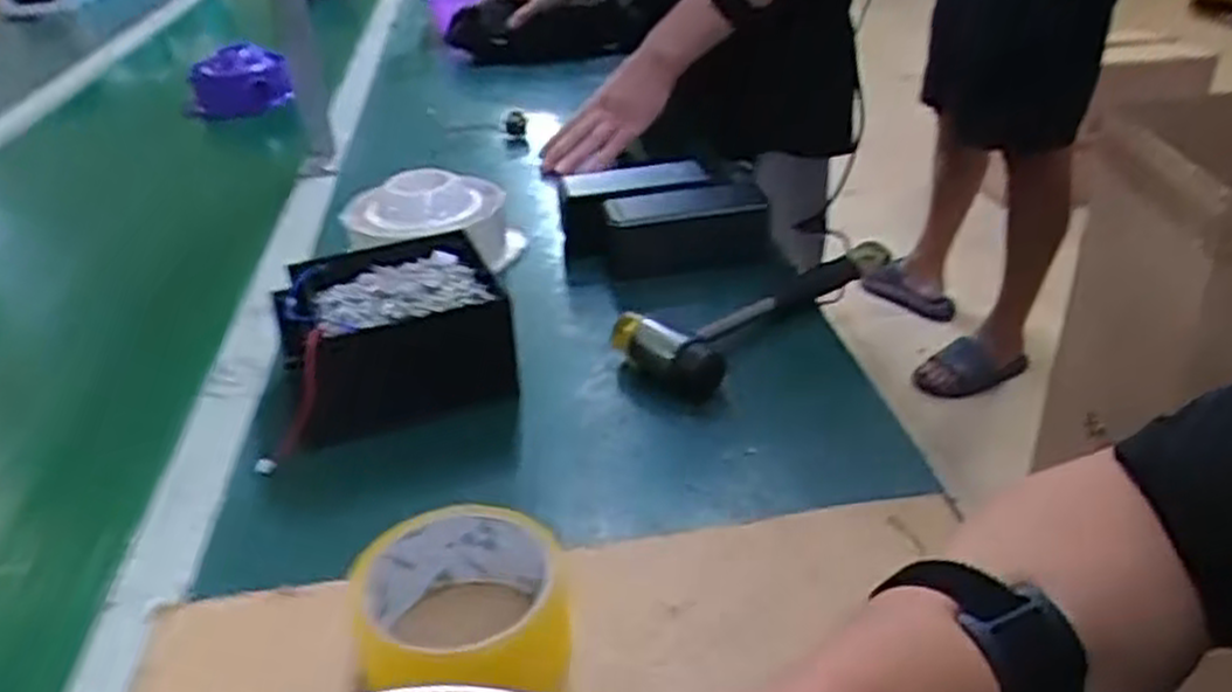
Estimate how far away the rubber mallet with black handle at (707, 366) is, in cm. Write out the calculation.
Opposite edges: (612, 342), (892, 258)
True span ≈ 20.8 cm
Apparent span = √((892 - 612)² + (342 - 258)²) = 292 px
Focal length ≈ 930 px
Depth = focal length · true span / apparent span = 930 · 20.8 / 292 = 66.2 cm
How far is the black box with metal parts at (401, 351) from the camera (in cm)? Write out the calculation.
Opposite edges: (283, 354), (508, 295)
True span ≈ 15.5 cm
Apparent span = √((508 - 283)² + (354 - 295)²) = 233 px
Depth = focal length · true span / apparent span = 930 · 15.5 / 233 = 61.9 cm
